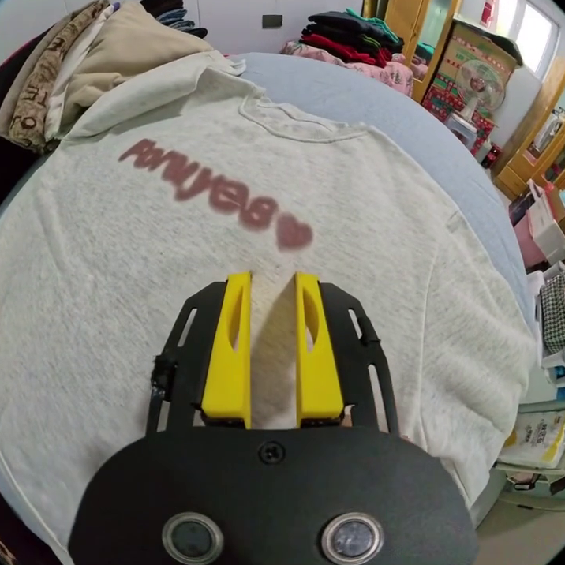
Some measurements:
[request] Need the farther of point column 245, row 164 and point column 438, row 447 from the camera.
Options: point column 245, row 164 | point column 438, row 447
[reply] point column 245, row 164
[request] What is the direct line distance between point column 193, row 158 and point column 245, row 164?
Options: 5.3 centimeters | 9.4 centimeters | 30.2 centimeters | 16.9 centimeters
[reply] 9.4 centimeters
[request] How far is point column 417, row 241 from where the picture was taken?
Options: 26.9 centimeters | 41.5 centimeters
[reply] 26.9 centimeters
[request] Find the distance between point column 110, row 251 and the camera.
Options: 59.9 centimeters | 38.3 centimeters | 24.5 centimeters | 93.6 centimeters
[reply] 24.5 centimeters
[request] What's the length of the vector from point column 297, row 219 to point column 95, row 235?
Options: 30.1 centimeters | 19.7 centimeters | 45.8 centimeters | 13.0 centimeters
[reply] 30.1 centimeters
